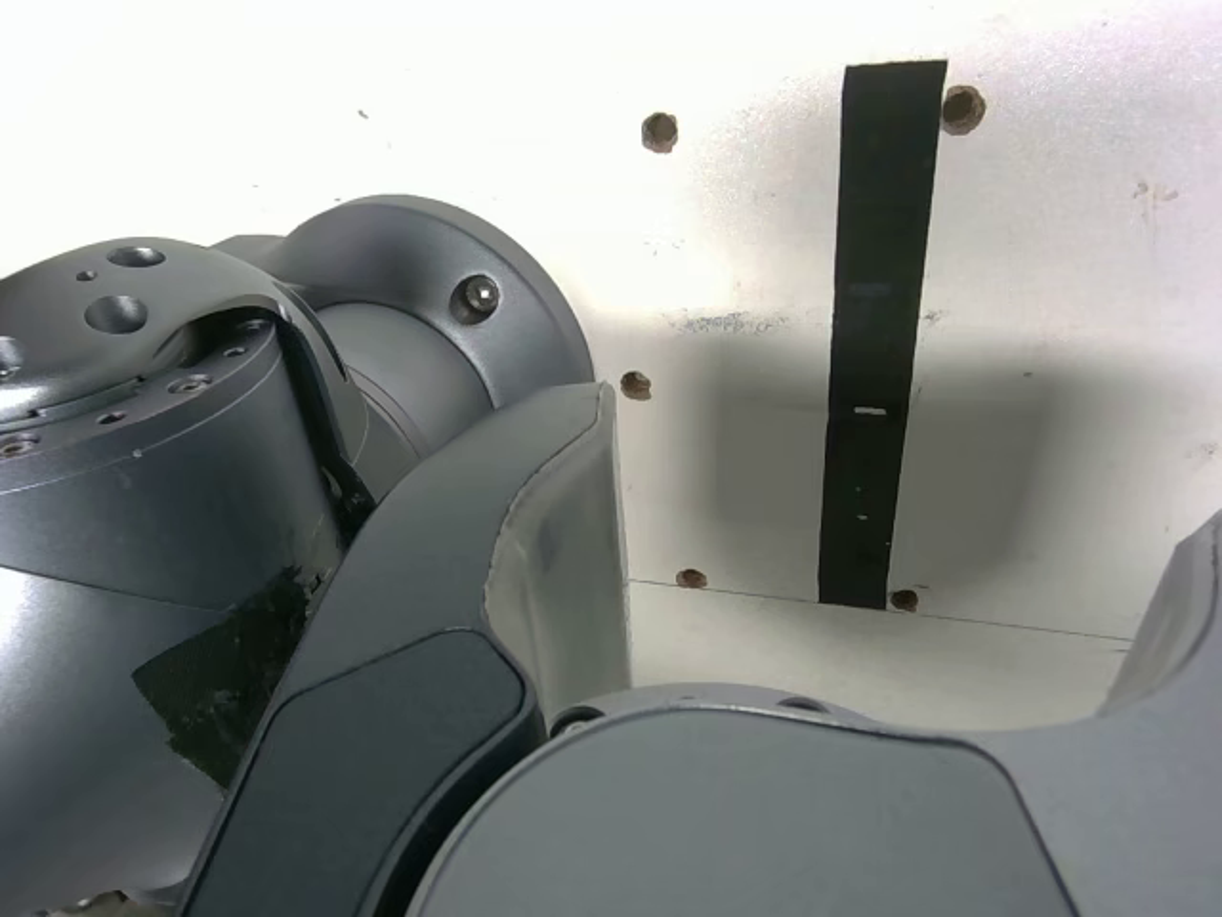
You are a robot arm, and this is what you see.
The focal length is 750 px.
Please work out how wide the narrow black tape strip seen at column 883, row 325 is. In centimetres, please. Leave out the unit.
2.0
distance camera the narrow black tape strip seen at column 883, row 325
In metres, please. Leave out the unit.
0.182
